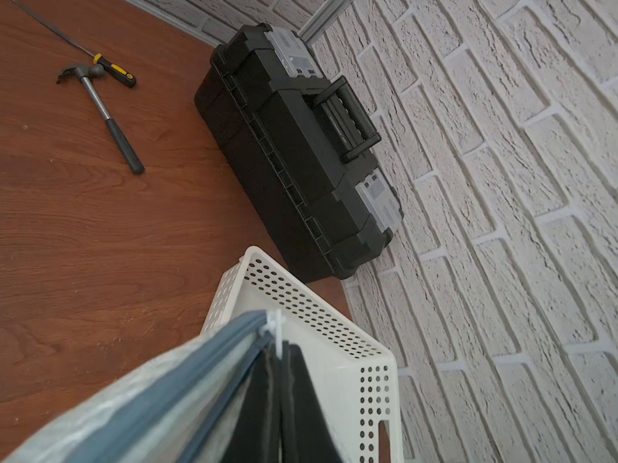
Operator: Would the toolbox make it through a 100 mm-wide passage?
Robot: no
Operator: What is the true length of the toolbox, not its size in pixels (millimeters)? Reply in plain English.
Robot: The real-world length of the toolbox comes to approximately 391 mm.
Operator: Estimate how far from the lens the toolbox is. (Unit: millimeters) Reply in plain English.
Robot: The toolbox has a depth from the camera of 469 mm.
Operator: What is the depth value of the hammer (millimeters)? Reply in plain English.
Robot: From the lens, the hammer is about 404 mm away.
